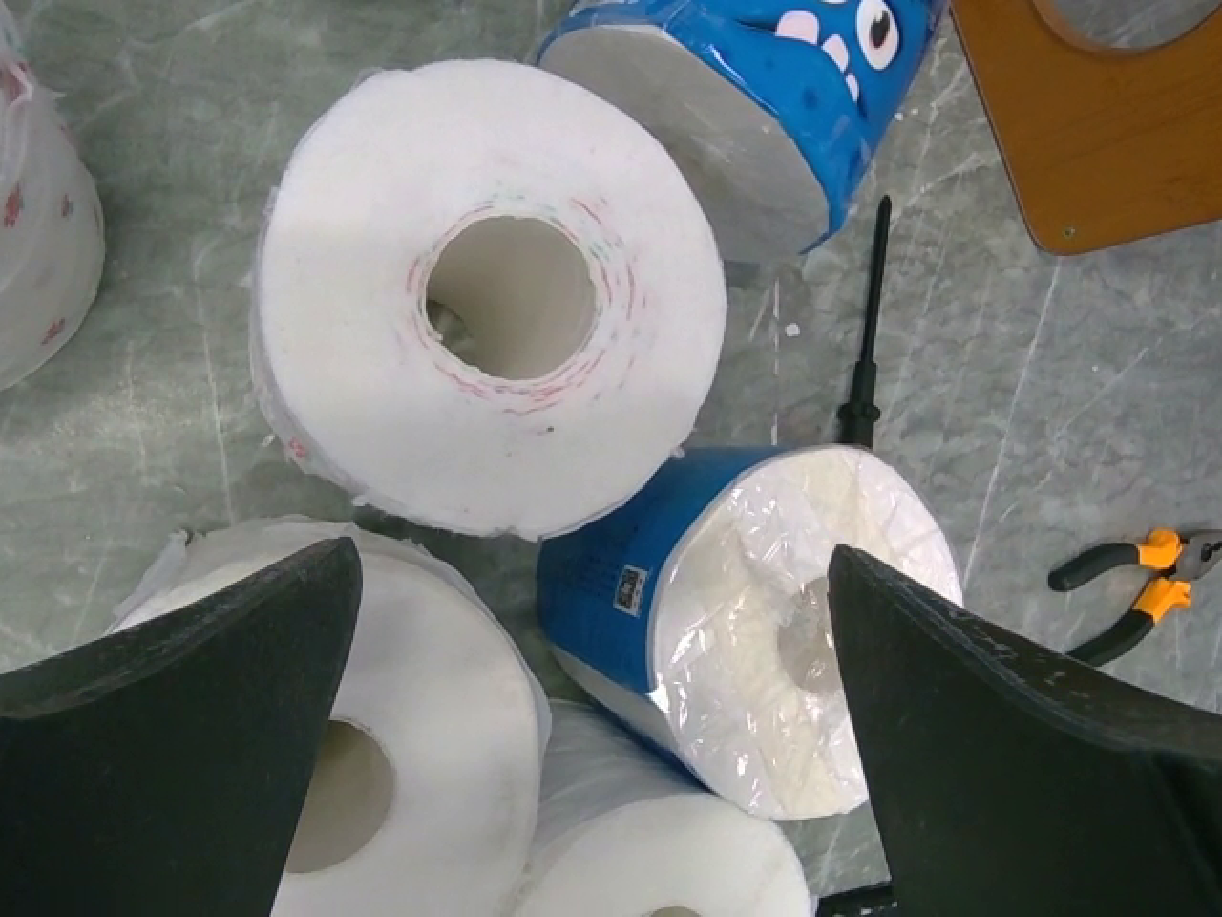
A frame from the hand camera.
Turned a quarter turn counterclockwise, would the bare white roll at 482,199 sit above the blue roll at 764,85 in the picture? no
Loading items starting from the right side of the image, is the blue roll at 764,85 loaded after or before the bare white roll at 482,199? before
